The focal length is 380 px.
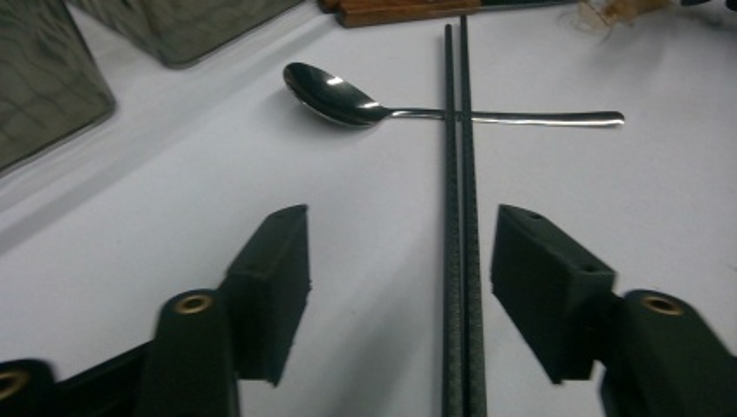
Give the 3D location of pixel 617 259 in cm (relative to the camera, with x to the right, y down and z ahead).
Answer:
(10.8, 2.2, 16.2)

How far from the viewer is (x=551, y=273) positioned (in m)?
0.073

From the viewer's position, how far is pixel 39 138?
14.7 centimetres

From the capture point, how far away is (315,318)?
0.131m

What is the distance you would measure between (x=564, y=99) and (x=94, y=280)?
242 millimetres

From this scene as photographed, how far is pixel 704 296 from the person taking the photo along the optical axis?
0.517 feet

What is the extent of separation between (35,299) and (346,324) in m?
0.102

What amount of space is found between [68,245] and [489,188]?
0.554 ft

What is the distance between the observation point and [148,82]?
18.1 cm

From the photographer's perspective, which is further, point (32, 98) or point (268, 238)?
point (32, 98)

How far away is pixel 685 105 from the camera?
23.1cm

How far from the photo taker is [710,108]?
0.233 m

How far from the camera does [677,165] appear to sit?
0.200 m

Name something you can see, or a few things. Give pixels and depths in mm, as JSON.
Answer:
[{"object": "chopsticks", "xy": [461, 261], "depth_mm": 149}]

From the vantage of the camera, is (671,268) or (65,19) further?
(671,268)

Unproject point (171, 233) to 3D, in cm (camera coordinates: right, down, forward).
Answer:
(-7.4, 0.9, 14.1)

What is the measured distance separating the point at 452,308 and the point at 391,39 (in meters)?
0.166

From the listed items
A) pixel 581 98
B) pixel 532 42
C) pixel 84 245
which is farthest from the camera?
pixel 532 42
